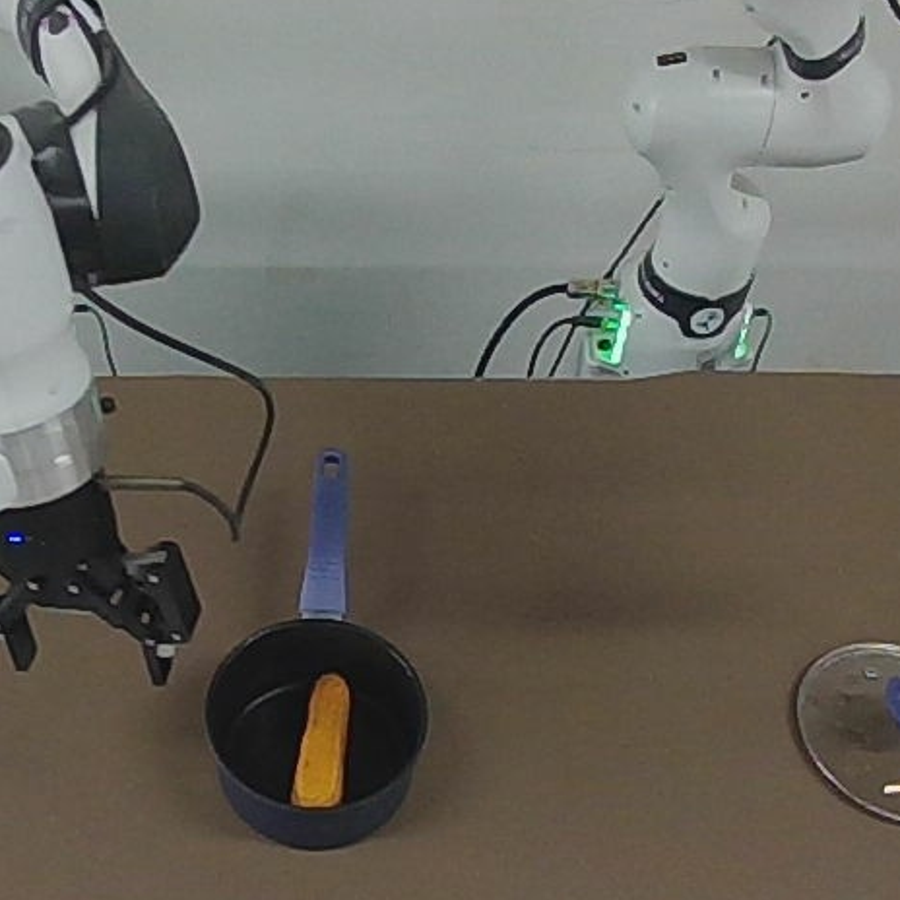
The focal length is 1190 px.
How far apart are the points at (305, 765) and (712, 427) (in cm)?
57.5
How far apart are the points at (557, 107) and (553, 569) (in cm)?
90.3
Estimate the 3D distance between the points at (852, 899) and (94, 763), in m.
0.604
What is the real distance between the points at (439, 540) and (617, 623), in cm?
18.0
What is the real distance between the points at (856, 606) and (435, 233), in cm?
103.1
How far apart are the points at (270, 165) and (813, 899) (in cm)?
129.6
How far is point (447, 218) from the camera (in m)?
1.858
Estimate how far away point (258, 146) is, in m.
1.745
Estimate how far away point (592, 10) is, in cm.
158.8
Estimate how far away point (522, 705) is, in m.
1.016
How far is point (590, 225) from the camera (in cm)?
185.9
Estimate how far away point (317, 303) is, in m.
1.991
